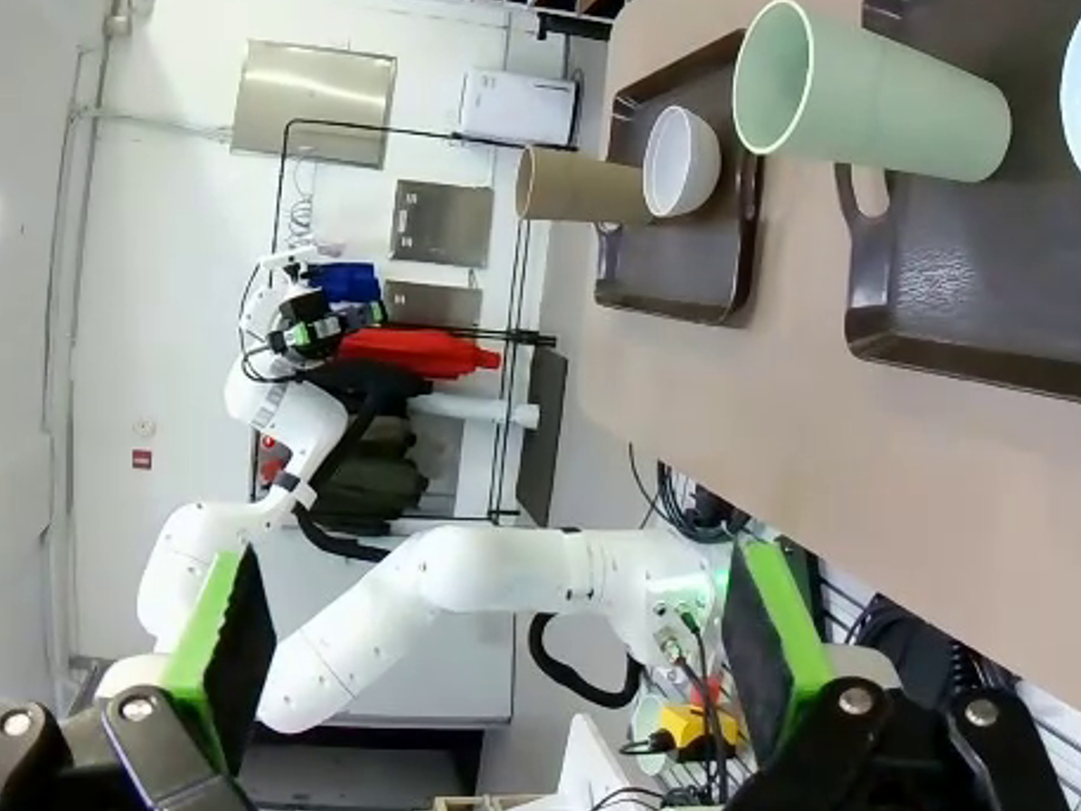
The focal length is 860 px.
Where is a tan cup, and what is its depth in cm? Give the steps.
Pixel: (559, 185)
Endpoints: (582, 221), (587, 157)
Span in the image = sqrt((587 - 582)**2 + (221 - 157)**2) = 64 px
True span ~ 7.4 cm
Depth = focal length * true span / span in the image = 860 * 7.4 / 64 = 99.4 cm
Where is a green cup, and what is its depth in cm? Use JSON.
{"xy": [829, 91], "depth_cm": 40.1}
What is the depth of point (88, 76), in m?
4.19
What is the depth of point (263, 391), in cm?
112.6
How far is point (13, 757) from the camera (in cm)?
8.4
